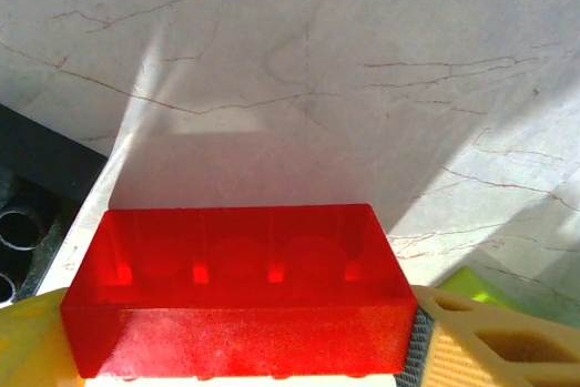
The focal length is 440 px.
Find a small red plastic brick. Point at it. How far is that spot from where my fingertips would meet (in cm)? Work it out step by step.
Where the fingertips would meet: pixel (241, 311), depth ≈ 9.3 cm
Small red plastic brick: pixel (280, 292), depth ≈ 7.8 cm
Ahead = object depth − fingertip depth = 7.8 − 9.3 = -1.5 cm
Right of the fingertips ≈ 0.7 cm
Down from the fingertips ≈ -0.9 cm
Straight-line distance = √(ahead² + right² + down²) = √((-1.5)² + 0.7² + (-0.9)²) = 1.9 cm
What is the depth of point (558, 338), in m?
0.066
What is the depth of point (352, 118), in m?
0.094
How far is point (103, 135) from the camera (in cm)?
9.6
